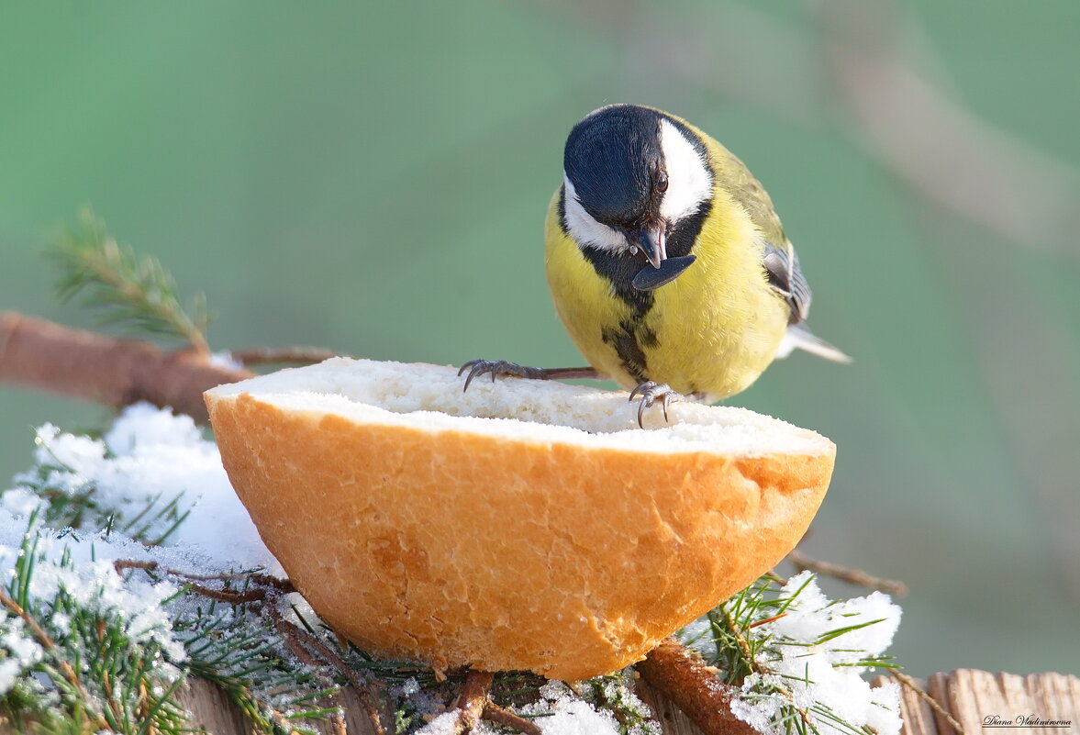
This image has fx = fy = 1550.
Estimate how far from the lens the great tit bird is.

Looks like 0.356 m.

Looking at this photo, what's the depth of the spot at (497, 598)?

0.261 m or so.

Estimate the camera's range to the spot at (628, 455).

Around 0.257 m.

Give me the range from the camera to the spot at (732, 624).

Its depth is about 0.287 m.

